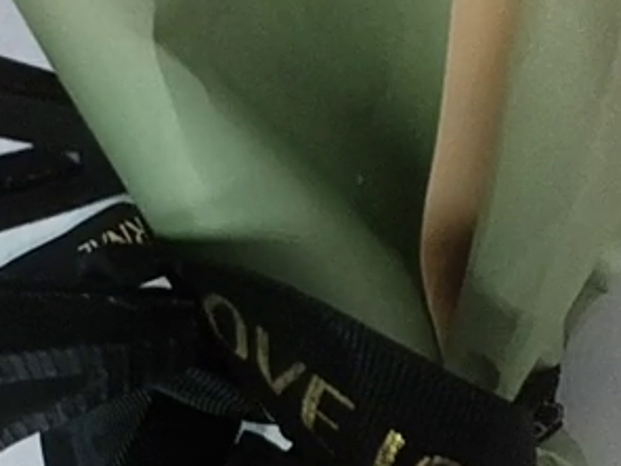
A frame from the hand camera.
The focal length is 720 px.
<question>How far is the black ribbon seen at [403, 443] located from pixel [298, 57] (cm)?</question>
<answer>5.9 centimeters</answer>
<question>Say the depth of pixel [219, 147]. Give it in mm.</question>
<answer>92 millimeters</answer>
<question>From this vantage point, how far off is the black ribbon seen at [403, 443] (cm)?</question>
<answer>7.7 centimeters</answer>
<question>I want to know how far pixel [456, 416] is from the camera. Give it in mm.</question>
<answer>75 millimeters</answer>
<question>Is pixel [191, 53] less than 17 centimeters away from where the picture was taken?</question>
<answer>yes</answer>
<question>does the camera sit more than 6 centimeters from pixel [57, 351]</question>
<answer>yes</answer>
